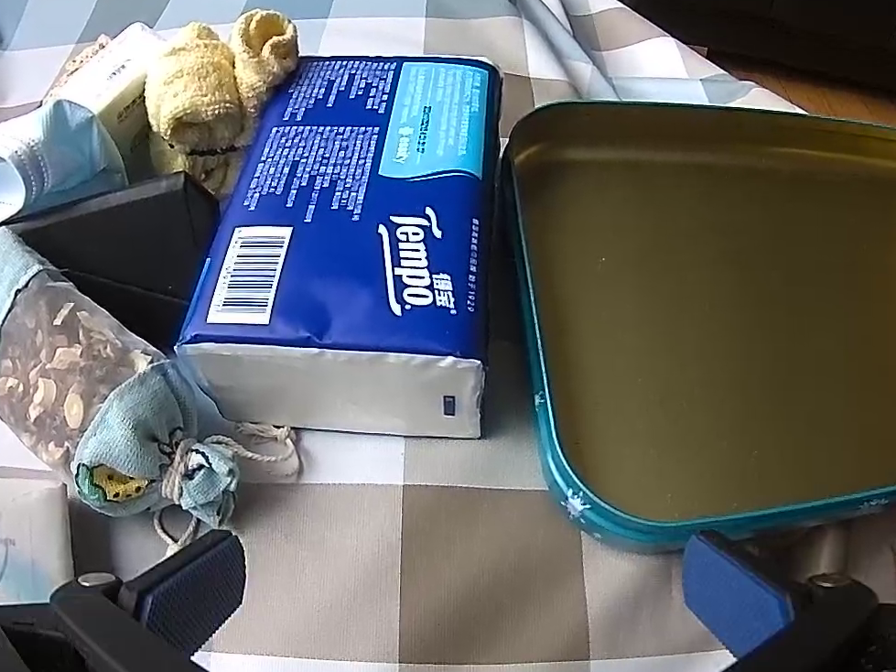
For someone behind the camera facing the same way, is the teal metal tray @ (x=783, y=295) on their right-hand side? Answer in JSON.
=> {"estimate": "yes"}
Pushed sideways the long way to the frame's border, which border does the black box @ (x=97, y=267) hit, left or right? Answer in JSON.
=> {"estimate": "right"}
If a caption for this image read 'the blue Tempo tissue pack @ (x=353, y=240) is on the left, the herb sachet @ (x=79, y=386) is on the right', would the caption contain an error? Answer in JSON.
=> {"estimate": "yes"}
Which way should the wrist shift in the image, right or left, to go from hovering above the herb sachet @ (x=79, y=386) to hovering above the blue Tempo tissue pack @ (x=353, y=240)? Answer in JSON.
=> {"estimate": "right"}
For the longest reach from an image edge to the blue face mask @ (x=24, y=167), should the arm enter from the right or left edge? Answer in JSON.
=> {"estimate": "right"}
